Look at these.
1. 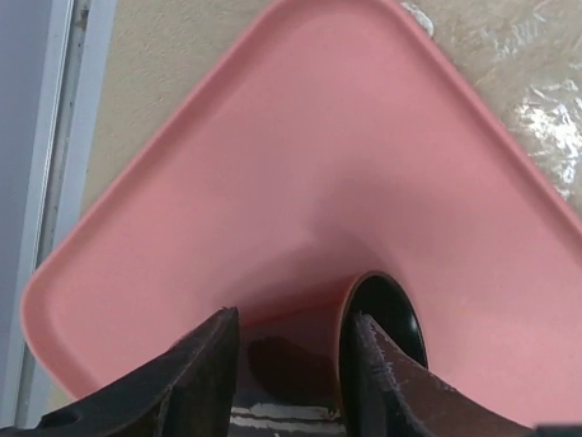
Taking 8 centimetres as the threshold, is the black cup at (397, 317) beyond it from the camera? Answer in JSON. {"result": true}
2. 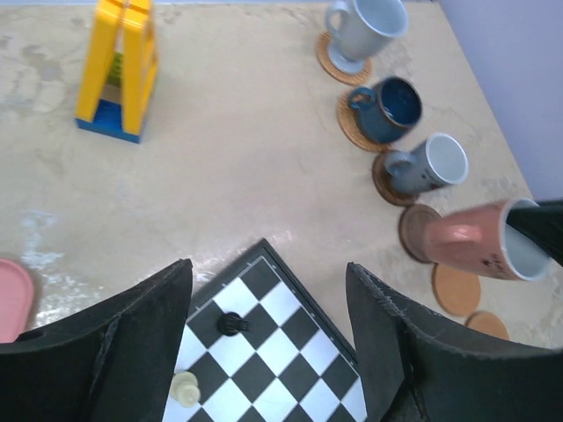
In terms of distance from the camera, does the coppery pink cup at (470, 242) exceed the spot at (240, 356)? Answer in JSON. {"result": false}
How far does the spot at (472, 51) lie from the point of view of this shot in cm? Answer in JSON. {"result_cm": 68.1}
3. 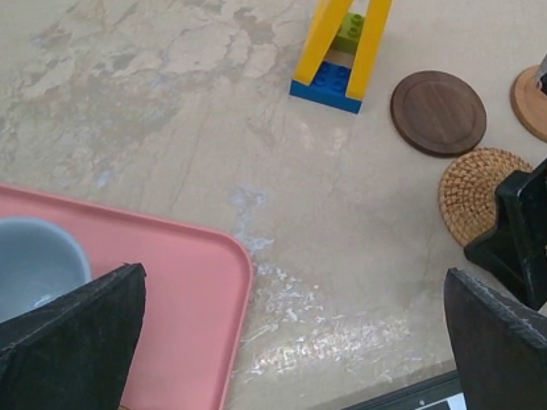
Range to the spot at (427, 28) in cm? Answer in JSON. {"result_cm": 49.8}
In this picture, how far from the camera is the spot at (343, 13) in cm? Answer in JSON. {"result_cm": 37.8}
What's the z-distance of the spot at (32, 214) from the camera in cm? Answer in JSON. {"result_cm": 39.8}
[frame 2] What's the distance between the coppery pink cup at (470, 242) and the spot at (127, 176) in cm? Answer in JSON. {"result_cm": 34.3}
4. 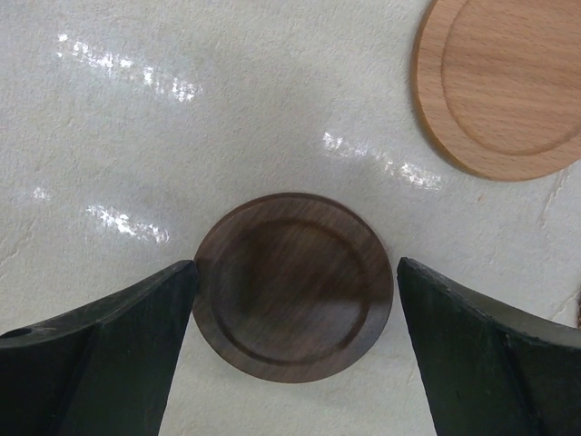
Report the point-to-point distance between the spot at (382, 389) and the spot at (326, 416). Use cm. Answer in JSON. {"result_cm": 3.2}
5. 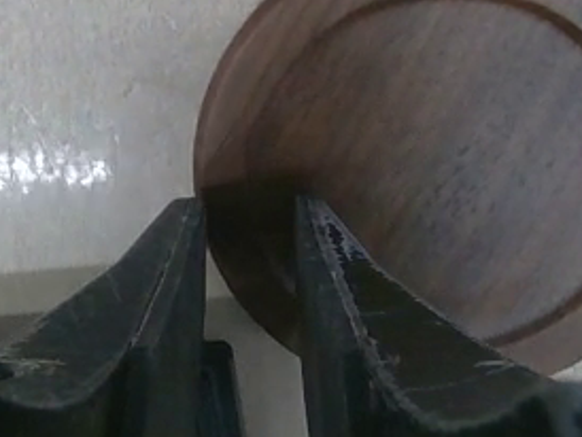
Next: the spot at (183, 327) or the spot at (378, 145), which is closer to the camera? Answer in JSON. {"result": "spot at (183, 327)"}
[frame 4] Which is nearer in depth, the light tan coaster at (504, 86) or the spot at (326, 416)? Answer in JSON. {"result": "light tan coaster at (504, 86)"}
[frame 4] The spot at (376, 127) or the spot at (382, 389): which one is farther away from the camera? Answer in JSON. {"result": "spot at (382, 389)"}
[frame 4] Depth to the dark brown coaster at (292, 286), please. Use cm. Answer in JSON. {"result_cm": 15.6}
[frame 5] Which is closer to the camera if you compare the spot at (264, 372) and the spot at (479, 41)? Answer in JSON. {"result": "spot at (479, 41)"}
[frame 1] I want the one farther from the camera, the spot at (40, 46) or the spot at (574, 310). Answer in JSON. {"result": "spot at (40, 46)"}
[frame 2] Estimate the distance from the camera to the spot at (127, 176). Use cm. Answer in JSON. {"result_cm": 37.4}
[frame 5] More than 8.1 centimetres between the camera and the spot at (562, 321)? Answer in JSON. {"result": true}
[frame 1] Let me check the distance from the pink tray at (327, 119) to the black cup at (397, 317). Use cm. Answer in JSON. {"result_cm": 7.6}
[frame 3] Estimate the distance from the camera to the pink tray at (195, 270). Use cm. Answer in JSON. {"result_cm": 38.8}
